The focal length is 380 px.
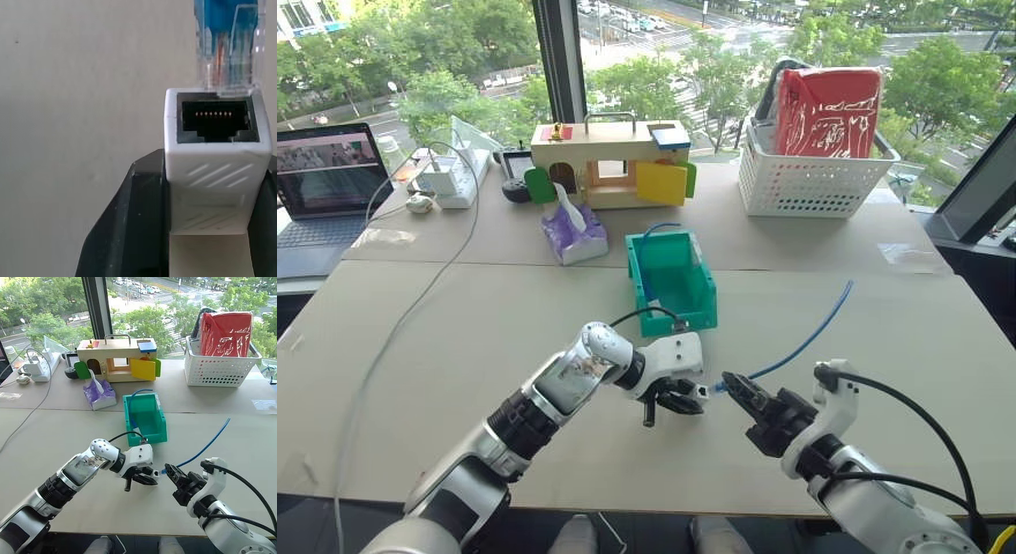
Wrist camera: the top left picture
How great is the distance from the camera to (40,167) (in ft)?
0.338

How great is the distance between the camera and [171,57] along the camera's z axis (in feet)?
0.388

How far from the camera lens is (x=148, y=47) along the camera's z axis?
0.120m

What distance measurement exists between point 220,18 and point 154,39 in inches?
2.32

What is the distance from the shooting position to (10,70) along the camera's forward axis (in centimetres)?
11.6

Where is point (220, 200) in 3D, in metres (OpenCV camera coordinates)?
(0.018, 0.014, 0.082)

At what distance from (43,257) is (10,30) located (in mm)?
71

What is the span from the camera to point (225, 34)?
6.5 cm

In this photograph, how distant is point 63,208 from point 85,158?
0.57 inches

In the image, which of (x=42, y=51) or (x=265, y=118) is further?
(x=42, y=51)

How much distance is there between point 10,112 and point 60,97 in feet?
0.047

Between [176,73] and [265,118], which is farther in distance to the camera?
[176,73]

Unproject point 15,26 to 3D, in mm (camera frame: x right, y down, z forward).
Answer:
(-38, -35, 122)

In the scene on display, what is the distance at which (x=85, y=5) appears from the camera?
12.6 cm

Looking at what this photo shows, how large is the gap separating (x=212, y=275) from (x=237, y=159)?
0.030m

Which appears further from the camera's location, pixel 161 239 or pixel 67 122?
pixel 67 122

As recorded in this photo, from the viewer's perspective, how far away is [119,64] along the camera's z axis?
0.384 feet

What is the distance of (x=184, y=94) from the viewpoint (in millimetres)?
80

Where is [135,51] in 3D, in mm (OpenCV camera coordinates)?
(-1, -27, 119)

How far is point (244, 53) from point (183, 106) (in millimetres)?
18

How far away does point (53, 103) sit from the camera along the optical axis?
0.111 metres
